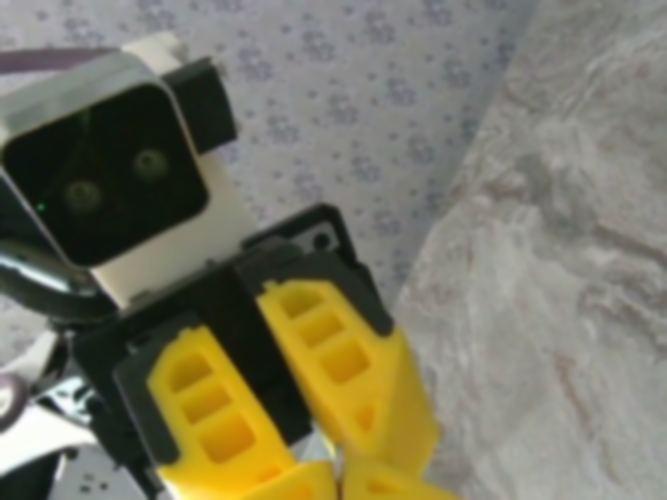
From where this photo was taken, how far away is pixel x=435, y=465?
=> 21.9 inches
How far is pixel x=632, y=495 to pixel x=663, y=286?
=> 5.9 inches
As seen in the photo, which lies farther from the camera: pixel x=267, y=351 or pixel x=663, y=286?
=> pixel x=663, y=286
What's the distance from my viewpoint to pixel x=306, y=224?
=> 7.4 inches
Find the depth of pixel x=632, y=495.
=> 14.3 inches
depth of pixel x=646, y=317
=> 15.9 inches
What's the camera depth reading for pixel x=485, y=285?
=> 23.4 inches
